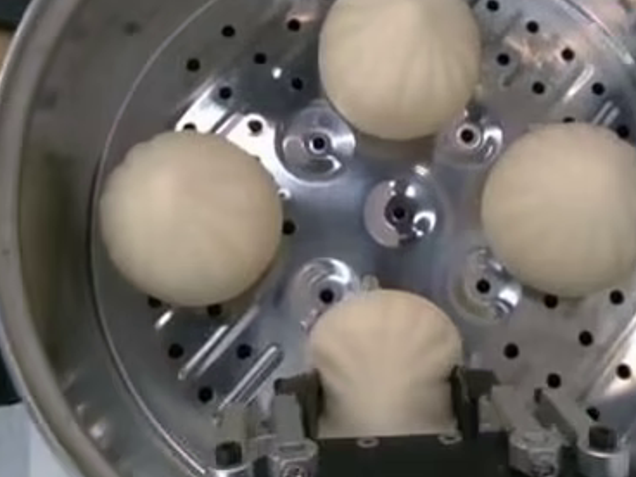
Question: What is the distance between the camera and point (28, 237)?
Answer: Roughly 8.4 inches from the viewpoint.

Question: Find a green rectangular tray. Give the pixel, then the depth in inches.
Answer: This photo doesn't show any green rectangular tray.

